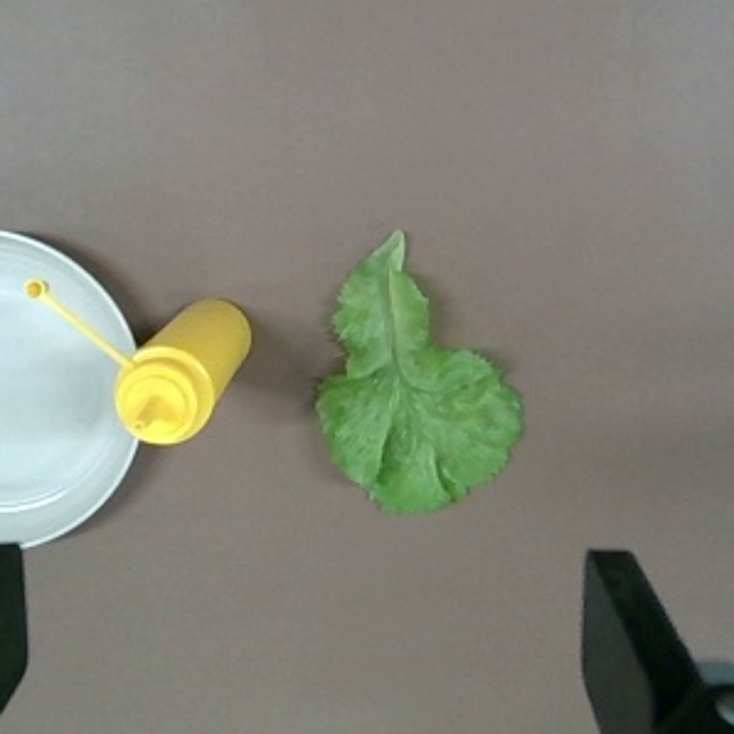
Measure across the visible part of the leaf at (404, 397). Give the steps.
True size ≈ 14.0 cm
Opposite edges: (337, 304), (469, 488)
Apparent size = sqrt((469 - 337)^2 + (488 - 304)^2) = 226 px
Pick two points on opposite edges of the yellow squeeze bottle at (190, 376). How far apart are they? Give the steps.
True size ≈ 4.4 cm
Opposite edges: (152, 338), (216, 402)
Apparent size = sqrt((216 - 152)^2 + (402 - 338)^2) = 91 px
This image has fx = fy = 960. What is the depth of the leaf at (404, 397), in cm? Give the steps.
Depth = focal length * true size / apparent size = 960 * 14.0 / 226 = 59.5 cm
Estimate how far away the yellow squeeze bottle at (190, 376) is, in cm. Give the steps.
Depth = focal length * true size / apparent size = 960 * 4.4 / 91 = 46.4 cm
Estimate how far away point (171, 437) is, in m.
0.44
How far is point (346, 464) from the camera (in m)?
0.57
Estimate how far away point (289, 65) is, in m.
0.57
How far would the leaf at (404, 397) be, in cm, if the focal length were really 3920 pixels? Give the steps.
Depth = focal length * true size / apparent size = 3920 * 14.0 / 226 = 242.8 cm
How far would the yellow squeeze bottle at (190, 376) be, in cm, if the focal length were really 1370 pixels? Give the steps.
Depth = focal length * true size / apparent size = 1370 * 4.4 / 91 = 66.2 cm
